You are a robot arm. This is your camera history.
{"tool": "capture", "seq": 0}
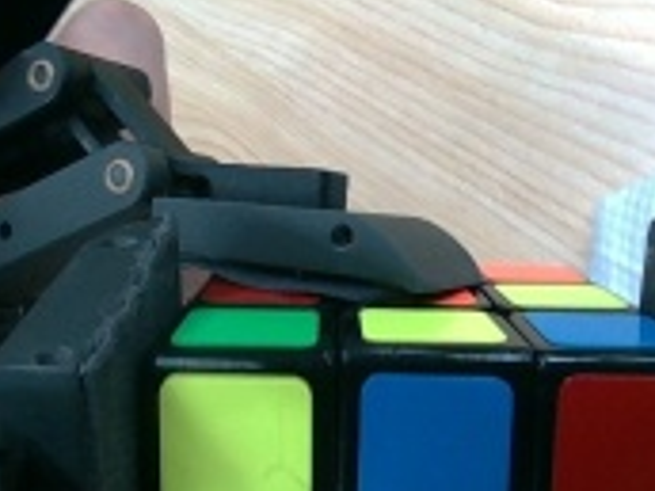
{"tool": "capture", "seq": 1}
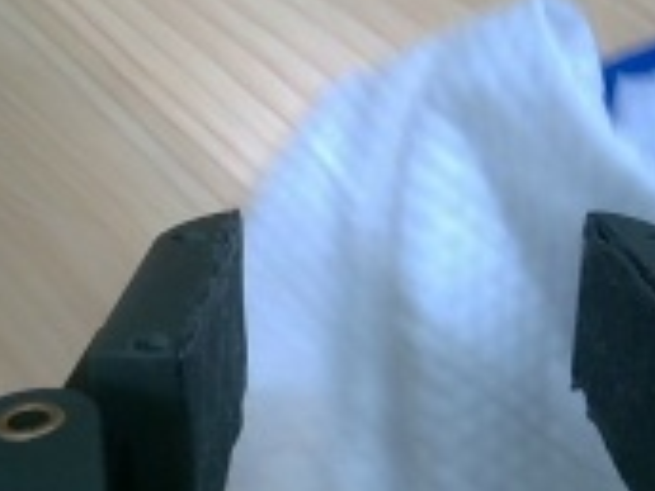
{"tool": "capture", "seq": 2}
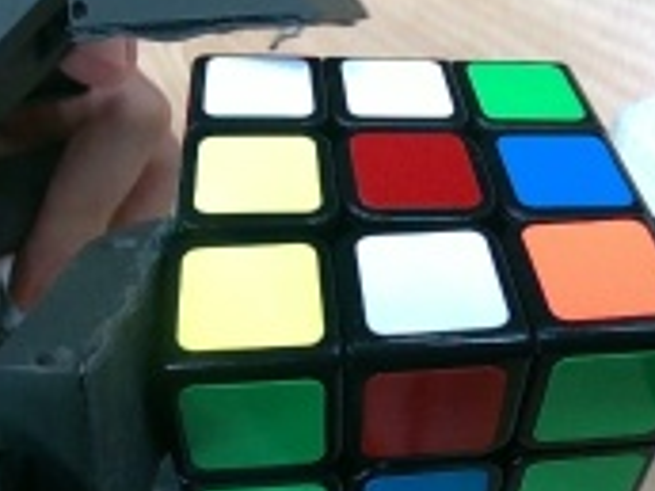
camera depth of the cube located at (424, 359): 8.0cm
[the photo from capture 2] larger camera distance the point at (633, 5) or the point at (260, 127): the point at (633, 5)
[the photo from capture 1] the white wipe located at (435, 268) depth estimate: 12.5cm
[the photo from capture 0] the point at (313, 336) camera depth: 8.2cm
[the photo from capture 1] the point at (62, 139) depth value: 16.5cm
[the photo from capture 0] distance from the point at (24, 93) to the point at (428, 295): 6.8cm
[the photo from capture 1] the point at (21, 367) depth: 14.7cm
